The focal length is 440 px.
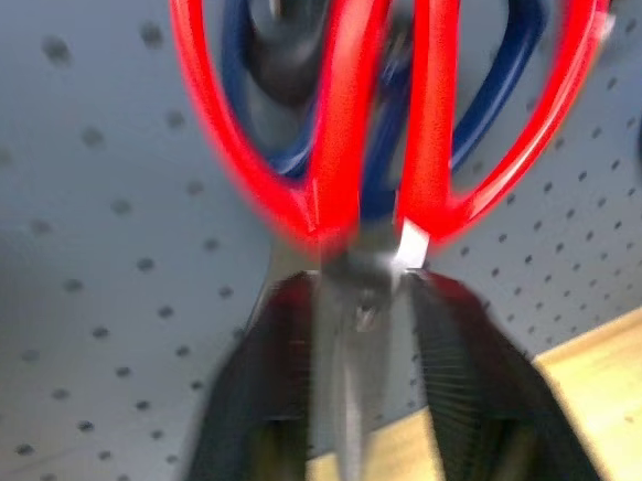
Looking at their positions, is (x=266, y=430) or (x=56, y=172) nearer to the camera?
(x=266, y=430)

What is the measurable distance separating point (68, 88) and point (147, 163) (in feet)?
0.10

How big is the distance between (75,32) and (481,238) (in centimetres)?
18.9

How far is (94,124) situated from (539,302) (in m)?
0.27

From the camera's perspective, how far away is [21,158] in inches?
5.12

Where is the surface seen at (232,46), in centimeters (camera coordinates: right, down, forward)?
(-2.4, -5.3, 11.8)

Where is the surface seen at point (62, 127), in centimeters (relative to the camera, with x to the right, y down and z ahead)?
(-7.8, -3.4, 13.0)

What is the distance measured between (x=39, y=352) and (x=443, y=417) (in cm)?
15.5

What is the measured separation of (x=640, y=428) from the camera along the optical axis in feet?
0.90

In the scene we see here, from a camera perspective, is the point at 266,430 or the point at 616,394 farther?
the point at 616,394

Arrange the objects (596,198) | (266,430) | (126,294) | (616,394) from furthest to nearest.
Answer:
(616,394) → (596,198) → (126,294) → (266,430)

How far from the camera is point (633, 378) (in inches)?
11.69

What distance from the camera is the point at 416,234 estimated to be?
0.09 m

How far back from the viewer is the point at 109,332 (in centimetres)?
17.0

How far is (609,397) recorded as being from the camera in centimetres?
28.8

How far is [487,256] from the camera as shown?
228mm

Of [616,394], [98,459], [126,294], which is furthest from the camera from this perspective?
[616,394]

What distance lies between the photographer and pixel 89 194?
142 mm

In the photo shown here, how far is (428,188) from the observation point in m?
0.09

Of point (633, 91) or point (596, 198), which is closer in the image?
point (633, 91)

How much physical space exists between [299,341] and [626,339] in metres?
0.34

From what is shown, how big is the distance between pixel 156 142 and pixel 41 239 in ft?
0.17

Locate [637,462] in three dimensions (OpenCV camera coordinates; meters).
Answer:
(0.193, 0.136, 0.259)
